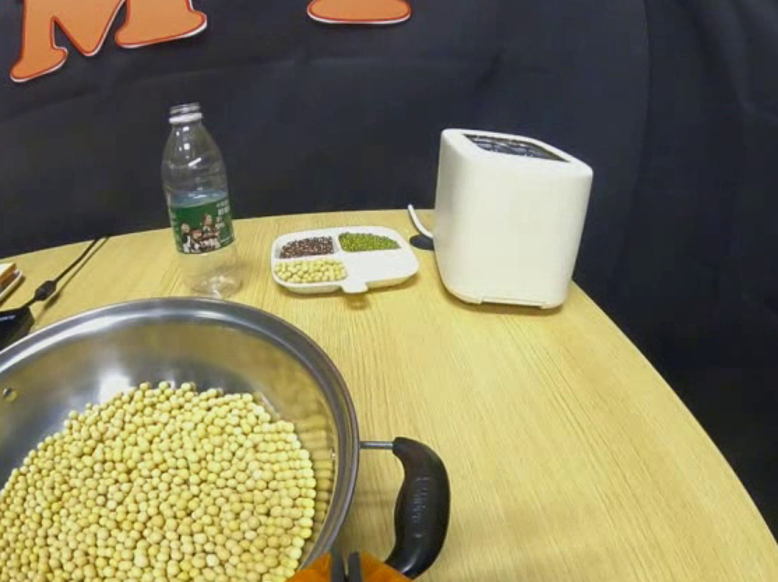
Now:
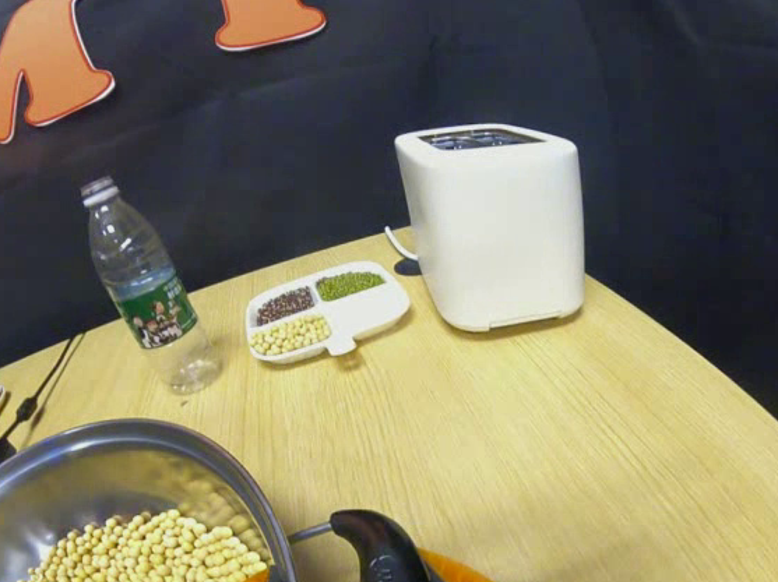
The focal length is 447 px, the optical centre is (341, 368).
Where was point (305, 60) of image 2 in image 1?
[380, 44]
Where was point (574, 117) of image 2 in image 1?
[606, 148]
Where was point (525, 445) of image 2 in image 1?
[490, 393]
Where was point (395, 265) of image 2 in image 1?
[411, 238]
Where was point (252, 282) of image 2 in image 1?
[280, 223]
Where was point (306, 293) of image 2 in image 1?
[328, 242]
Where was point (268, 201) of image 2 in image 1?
[310, 160]
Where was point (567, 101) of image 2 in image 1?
[604, 132]
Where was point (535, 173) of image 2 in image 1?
[553, 187]
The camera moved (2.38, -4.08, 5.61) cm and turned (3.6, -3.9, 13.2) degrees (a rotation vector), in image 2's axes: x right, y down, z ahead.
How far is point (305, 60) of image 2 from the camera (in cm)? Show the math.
Same point in image 1: (380, 44)
Lens distortion: too large to triangulate
Depth ≈ 49.3 cm
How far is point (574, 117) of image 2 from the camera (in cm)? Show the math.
Same point in image 1: (606, 148)
Lens distortion: too large to triangulate
Depth ≈ 53.0 cm
